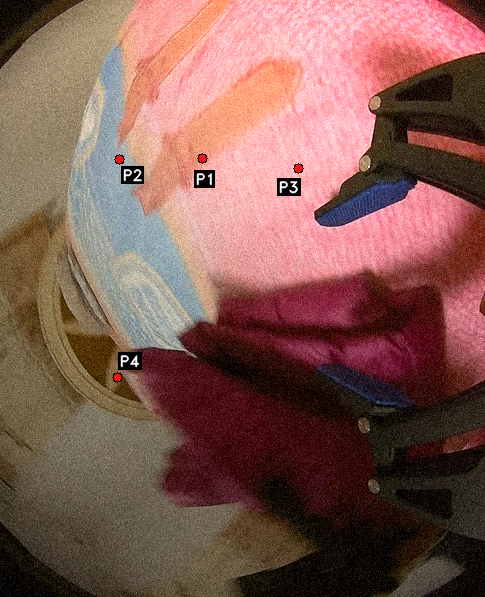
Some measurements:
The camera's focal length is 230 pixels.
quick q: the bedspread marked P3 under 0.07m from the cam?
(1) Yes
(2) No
(2)

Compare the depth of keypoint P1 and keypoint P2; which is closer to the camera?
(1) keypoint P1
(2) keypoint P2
(1)

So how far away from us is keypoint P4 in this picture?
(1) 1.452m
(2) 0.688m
(1)

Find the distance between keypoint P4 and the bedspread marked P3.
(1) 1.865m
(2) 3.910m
(1)

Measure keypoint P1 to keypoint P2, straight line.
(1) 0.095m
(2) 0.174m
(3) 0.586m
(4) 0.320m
(2)

